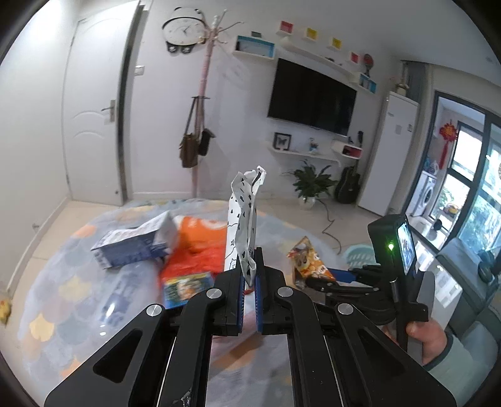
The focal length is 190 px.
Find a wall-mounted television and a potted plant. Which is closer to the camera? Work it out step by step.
Wall-mounted television: at (305, 96), depth ≈ 159.9 cm
Potted plant: at (310, 184), depth ≈ 182.9 cm
Compare the depths: 159.9 < 182.9
Answer: wall-mounted television
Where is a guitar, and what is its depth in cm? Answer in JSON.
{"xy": [347, 190], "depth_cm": 230.6}
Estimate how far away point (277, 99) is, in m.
1.56
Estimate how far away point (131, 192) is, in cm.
166.3
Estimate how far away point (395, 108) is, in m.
1.61
